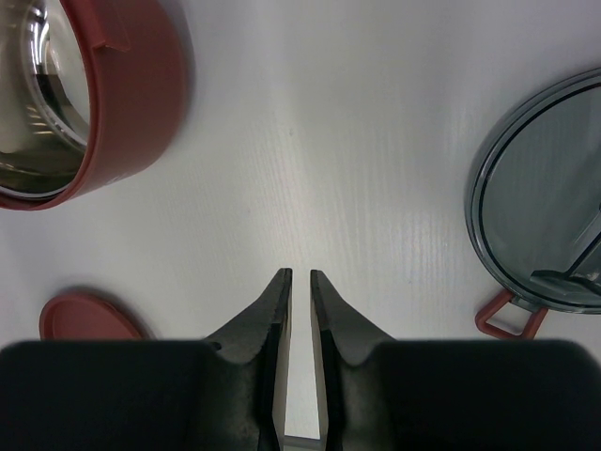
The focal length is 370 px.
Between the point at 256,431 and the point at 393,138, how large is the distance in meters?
0.200

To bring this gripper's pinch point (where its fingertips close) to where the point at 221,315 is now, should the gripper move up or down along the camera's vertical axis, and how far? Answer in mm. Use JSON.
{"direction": "down", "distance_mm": 55}

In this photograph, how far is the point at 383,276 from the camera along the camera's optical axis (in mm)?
266

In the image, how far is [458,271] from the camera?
0.250m

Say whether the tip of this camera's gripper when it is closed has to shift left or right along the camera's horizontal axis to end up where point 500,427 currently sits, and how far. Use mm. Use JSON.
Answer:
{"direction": "right", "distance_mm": 18}

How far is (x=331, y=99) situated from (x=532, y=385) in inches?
8.71

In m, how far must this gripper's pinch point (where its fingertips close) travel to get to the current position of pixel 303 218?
0.120

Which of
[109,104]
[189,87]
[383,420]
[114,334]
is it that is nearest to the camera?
[383,420]

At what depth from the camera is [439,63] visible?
0.208 metres

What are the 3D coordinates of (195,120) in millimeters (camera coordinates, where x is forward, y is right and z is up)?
(259, -77, 77)

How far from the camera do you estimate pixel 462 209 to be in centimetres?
23.5

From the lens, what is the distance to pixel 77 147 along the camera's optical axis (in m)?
0.282

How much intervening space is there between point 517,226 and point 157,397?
0.235 m

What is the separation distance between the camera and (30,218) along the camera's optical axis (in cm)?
33.5

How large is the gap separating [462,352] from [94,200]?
33.7 centimetres

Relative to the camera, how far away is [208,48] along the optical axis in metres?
0.238

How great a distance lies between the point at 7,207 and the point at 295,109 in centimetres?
17.6

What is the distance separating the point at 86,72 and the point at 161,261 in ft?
0.597

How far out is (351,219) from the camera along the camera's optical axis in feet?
0.842

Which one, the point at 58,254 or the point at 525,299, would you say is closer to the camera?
the point at 525,299

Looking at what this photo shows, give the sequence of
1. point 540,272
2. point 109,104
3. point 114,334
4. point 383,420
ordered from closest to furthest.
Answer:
1. point 383,420
2. point 109,104
3. point 540,272
4. point 114,334

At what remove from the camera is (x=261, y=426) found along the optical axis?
64mm

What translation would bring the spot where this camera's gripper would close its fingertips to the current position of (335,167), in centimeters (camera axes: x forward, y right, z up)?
(9.7, 2.3, 6.1)

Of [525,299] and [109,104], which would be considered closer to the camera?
[109,104]

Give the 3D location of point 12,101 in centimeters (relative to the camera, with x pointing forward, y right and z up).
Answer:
(25.9, -20.8, 9.2)

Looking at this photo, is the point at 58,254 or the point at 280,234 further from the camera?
the point at 58,254

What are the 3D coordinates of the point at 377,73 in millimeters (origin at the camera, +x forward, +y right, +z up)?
(218, 43, 93)
